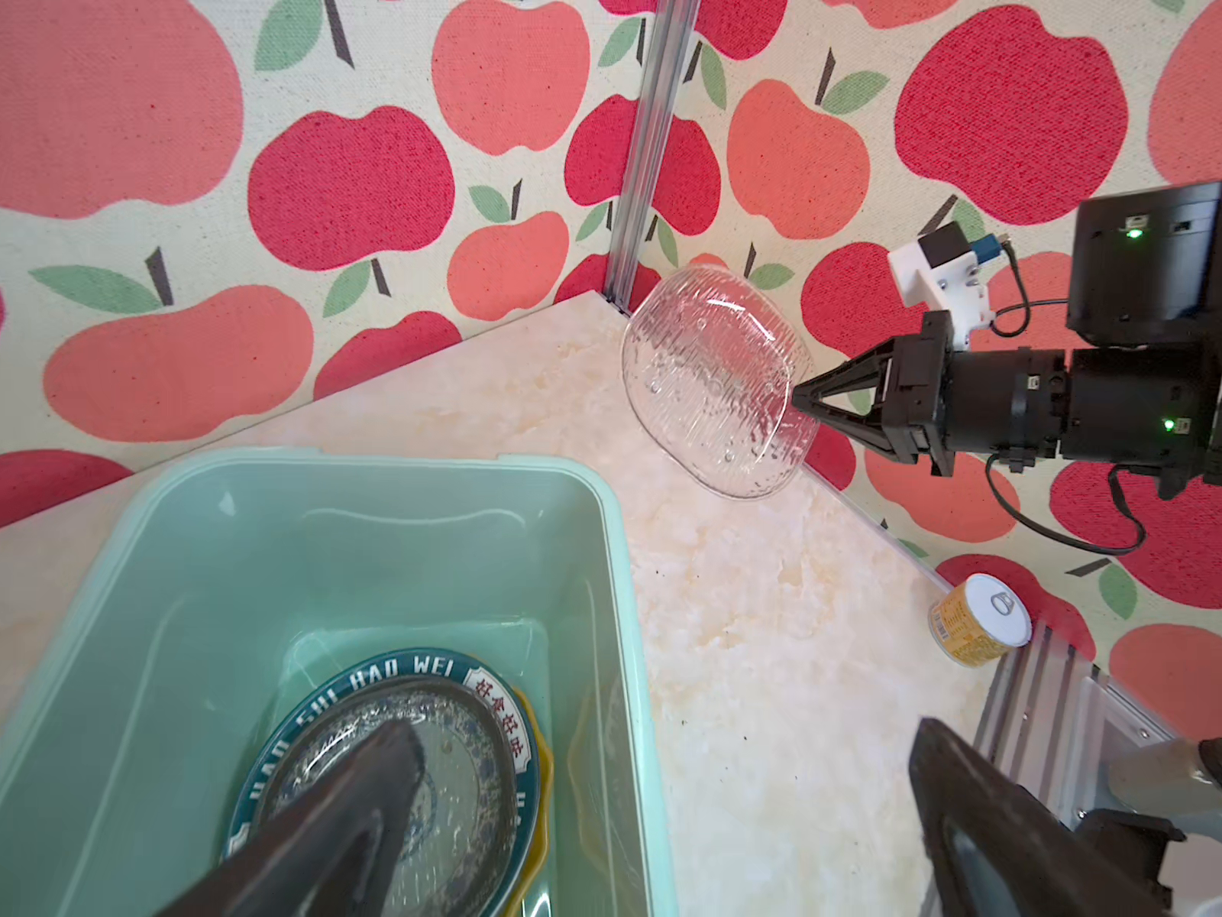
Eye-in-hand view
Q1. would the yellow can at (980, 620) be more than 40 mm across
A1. yes

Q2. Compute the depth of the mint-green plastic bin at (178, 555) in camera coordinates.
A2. 27.3 cm

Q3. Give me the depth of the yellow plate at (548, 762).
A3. 37.9 cm

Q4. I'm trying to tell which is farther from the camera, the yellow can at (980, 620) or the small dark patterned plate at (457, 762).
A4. the yellow can

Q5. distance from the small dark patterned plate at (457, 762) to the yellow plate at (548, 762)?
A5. 6.4 cm

